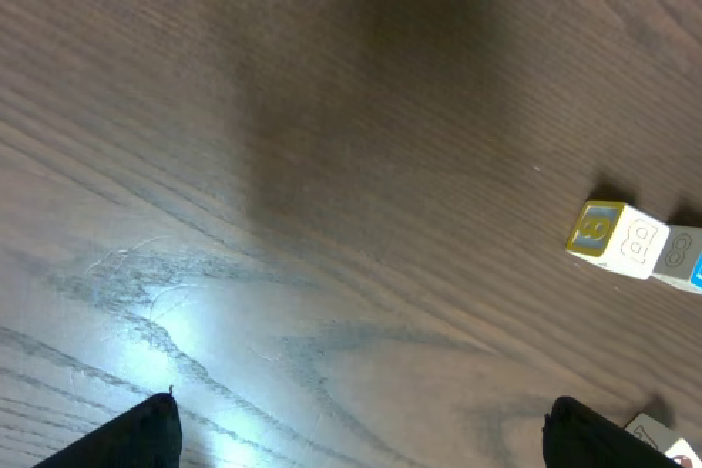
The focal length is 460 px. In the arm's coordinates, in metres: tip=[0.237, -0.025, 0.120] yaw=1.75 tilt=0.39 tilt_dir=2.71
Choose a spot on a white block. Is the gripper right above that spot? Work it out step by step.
White block: at (618, 239)
Going straight down, the gripper lands at: (297, 290)
Error right in the image ≈ 0.151 m
Error up in the image ≈ 0.025 m
Image right, in the arm's axes = (cos(yaw), sin(yaw)) = (cos(1.75), sin(1.75)) = (-0.178, 0.984)
Image up, in the arm's axes = (-sin(yaw), cos(yaw)) = (-0.984, -0.178)
Move = error right * image right + error up * image up = 0.151 * (-0.178, 0.984) + 0.025 * (-0.984, -0.178) = (-0.051, 0.144) m
New position = tip + move = (0.237, -0.025) + (-0.051, 0.144) = (0.186, 0.119) m
Length of the move = sqrt((-0.051)^2 + 0.144^2) = 0.153 m
Lined up (within 0.02 m)? 0.153 >= 0.02, so no
